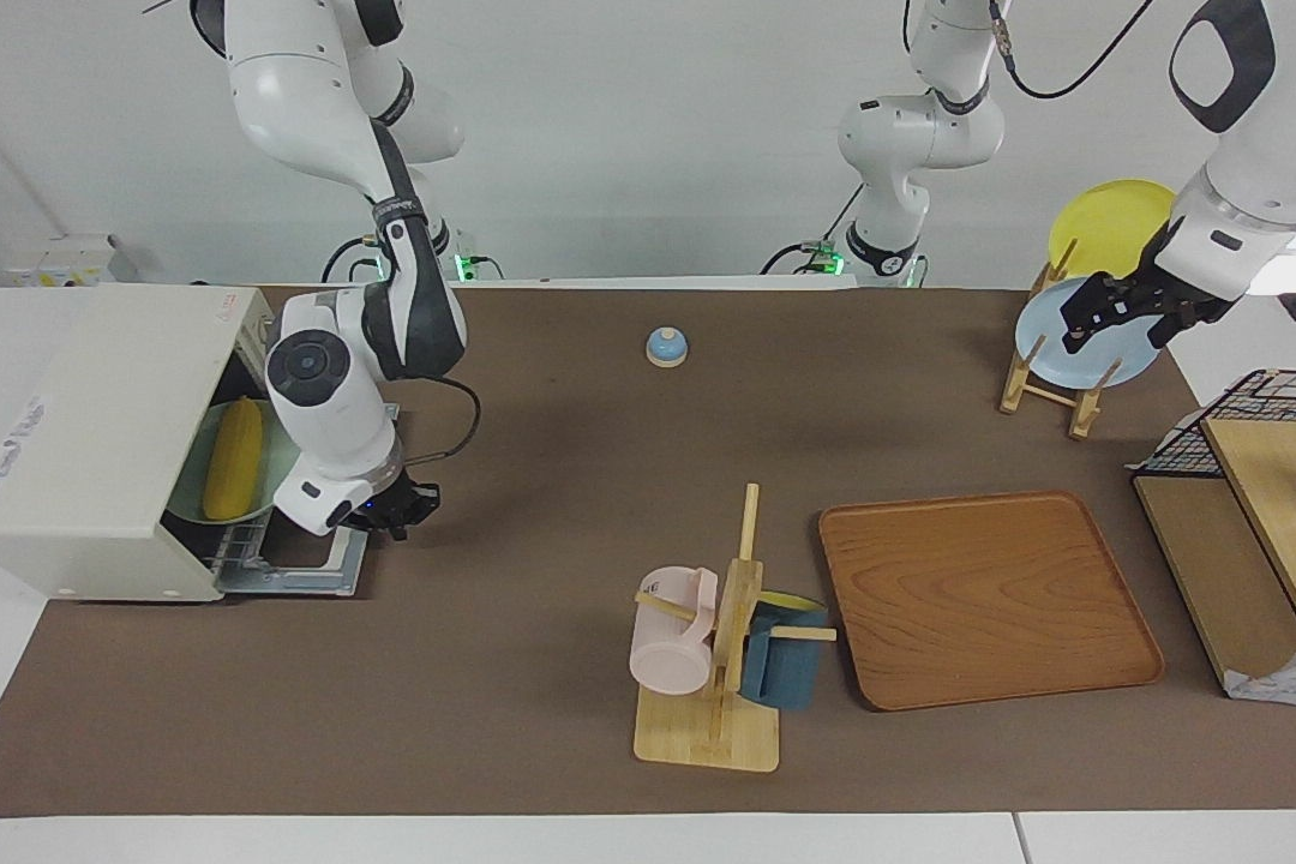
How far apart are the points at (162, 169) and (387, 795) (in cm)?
159.9
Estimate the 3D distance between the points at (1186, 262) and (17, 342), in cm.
150.6
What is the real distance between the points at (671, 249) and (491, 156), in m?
0.52
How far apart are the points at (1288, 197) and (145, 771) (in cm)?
117.2
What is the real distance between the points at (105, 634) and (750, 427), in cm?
86.0
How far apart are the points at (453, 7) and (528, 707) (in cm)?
132.2
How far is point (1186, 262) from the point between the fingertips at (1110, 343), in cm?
21.0
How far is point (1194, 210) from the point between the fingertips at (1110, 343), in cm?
21.0
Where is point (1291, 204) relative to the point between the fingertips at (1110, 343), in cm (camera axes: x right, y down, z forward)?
-0.8, -7.5, -22.3
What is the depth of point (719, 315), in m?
1.21
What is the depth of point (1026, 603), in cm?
92.4
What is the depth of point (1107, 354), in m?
1.07
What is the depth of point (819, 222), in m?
1.93
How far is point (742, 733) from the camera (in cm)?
82.3
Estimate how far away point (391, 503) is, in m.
0.80
